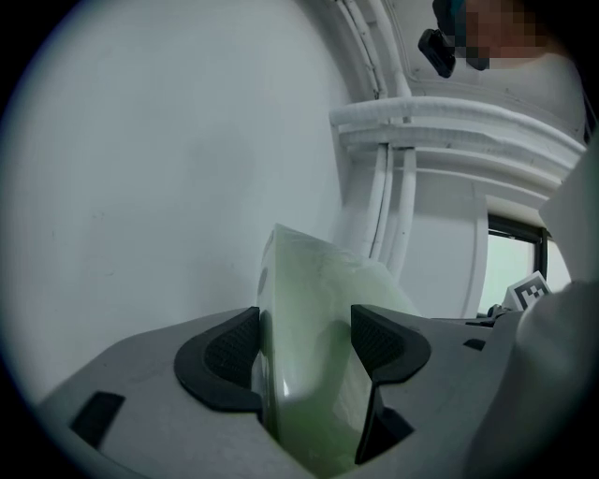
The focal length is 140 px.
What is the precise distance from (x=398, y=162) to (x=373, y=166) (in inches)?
9.36

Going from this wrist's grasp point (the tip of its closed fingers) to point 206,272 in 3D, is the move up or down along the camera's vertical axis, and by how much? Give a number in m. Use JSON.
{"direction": "down", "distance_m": 0.054}

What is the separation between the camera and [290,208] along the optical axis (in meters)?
0.656

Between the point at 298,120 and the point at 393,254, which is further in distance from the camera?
the point at 393,254

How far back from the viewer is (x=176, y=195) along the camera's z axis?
0.293m

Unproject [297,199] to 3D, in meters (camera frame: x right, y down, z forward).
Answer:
(-0.021, -0.194, 0.682)

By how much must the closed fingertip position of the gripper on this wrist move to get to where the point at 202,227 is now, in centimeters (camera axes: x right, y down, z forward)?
(-30.0, -8.7, 25.8)

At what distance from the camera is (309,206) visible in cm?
77.3

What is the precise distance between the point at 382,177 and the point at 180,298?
116.7cm

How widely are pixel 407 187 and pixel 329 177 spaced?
0.499 m

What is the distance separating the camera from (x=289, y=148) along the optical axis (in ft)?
1.888

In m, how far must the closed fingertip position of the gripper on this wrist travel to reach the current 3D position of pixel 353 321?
0.037

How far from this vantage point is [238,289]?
1.627ft

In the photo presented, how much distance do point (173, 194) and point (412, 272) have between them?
1.243 m

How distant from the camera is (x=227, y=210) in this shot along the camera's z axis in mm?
423

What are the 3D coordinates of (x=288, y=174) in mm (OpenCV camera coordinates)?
(-58, -293, 605)

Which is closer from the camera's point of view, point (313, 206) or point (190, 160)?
point (190, 160)

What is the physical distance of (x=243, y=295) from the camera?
20.42 inches

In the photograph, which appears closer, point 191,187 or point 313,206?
point 191,187

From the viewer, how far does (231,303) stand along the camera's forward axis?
0.478 meters

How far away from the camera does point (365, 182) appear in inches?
43.01

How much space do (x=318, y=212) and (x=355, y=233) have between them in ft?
1.239

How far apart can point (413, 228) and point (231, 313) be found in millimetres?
1138

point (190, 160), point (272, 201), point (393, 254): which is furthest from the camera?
point (393, 254)

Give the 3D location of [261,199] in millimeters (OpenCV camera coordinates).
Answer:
(-153, -151, 519)

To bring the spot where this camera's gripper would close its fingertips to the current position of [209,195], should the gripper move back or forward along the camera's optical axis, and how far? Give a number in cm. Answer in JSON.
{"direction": "forward", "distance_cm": 25.6}

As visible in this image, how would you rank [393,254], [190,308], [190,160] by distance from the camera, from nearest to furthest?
[190,160] → [190,308] → [393,254]
